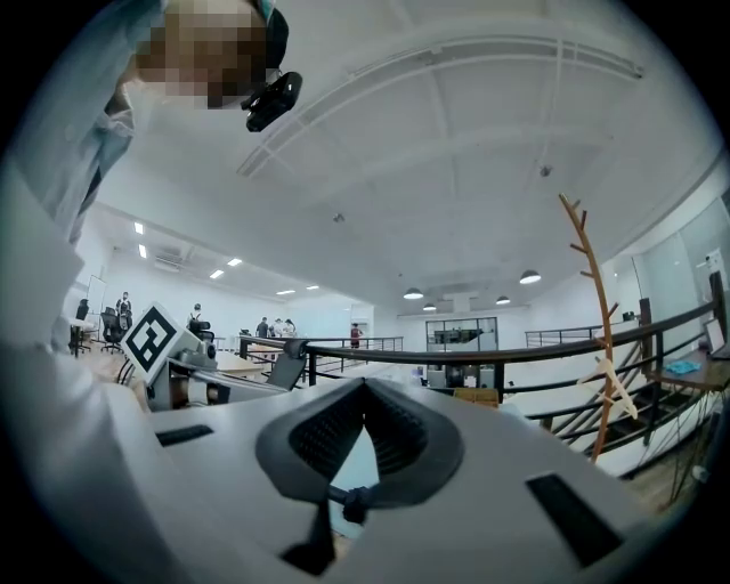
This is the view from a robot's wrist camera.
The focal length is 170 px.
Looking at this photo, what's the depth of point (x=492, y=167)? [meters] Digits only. 2.07
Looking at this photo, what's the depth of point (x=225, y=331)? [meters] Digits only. 4.66
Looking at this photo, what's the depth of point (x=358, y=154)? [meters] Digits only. 2.17
